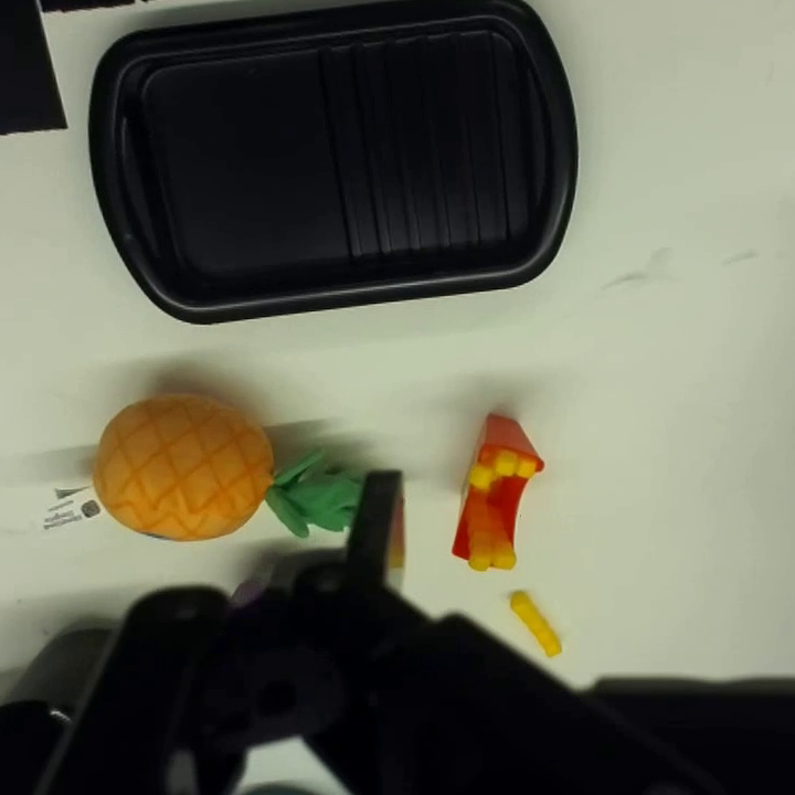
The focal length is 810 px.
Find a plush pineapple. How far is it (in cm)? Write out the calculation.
Pixel: (183, 470)
Endpoints: (98, 449), (270, 485)
Size in the image = sqrt((270 - 98)^2 + (485 - 449)^2) = 176 px
True size ≈ 9.5 cm
Depth = focal length * true size / size in the image = 810 * 9.5 / 176 = 43.7 cm
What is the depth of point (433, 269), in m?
0.460
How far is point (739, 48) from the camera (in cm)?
44.0
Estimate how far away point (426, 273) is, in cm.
45.8
